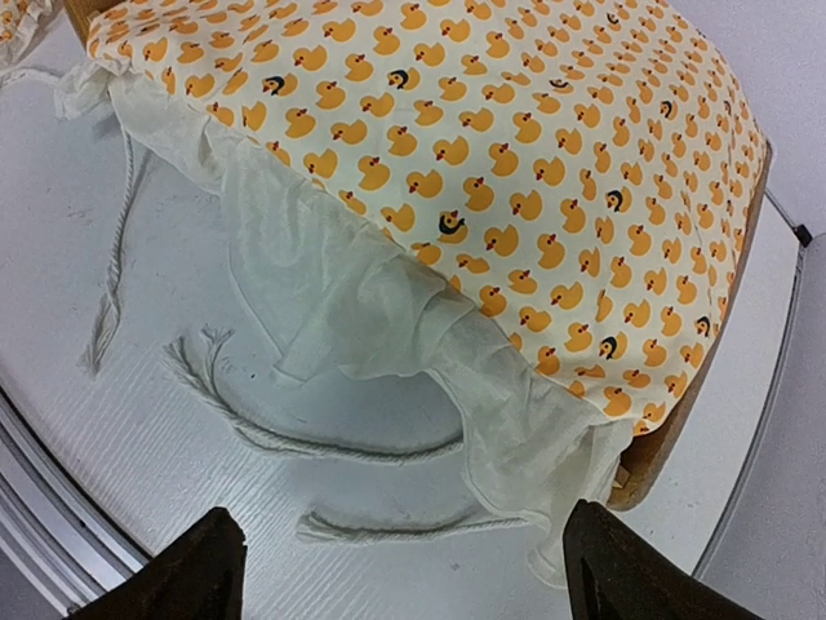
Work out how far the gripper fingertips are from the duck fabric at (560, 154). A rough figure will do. 19 cm away.
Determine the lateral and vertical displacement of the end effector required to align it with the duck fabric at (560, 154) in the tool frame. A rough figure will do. Shift 8 cm right and 7 cm up.
